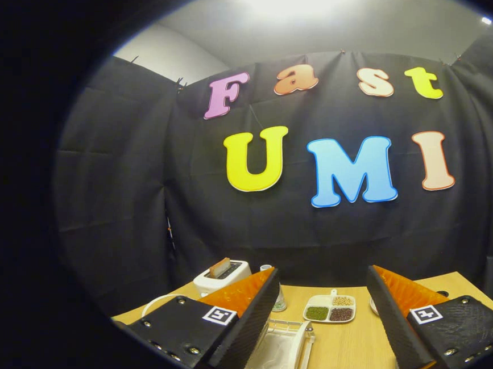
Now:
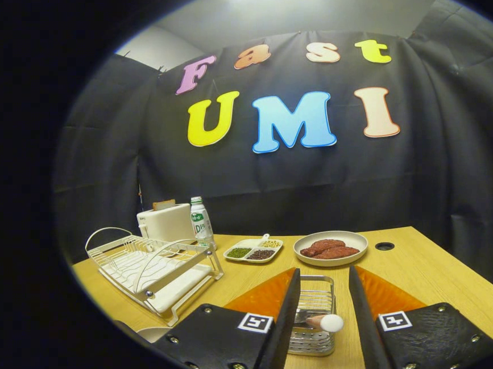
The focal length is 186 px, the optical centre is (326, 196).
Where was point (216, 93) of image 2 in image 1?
[258, 126]
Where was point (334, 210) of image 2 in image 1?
[392, 261]
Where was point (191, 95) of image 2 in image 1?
[225, 122]
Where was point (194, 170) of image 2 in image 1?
[240, 217]
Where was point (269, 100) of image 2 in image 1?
[326, 144]
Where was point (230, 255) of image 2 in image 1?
[311, 316]
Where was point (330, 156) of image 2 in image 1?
[390, 210]
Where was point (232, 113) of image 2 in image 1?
[282, 155]
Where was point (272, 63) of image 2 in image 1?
[320, 91]
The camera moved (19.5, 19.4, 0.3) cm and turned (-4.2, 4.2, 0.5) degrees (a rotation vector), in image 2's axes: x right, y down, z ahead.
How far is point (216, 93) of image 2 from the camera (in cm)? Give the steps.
In image 1: (258, 126)
Lens distortion: too large to triangulate
Estimated depth ≈ 67.9 cm
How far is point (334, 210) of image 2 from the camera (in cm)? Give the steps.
In image 1: (392, 261)
Lens distortion: too large to triangulate
Estimated depth ≈ 75.4 cm
